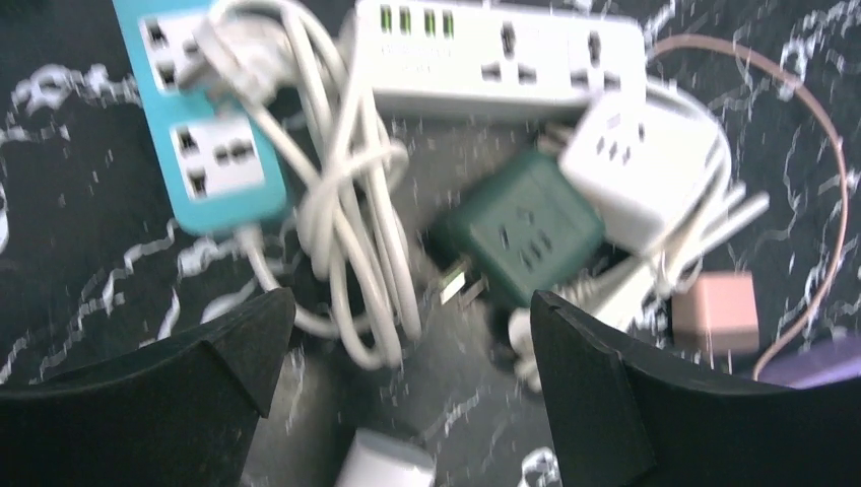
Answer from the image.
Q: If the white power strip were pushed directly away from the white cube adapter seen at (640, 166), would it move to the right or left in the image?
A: Left
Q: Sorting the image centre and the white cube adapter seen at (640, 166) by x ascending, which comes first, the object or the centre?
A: The centre
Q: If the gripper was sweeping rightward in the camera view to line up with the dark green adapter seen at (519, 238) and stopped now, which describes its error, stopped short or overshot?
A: Stopped short
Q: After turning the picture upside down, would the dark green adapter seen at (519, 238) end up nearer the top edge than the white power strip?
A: Yes
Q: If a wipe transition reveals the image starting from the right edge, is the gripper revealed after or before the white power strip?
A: After
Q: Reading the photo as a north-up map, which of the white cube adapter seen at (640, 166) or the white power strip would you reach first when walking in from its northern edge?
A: The white power strip
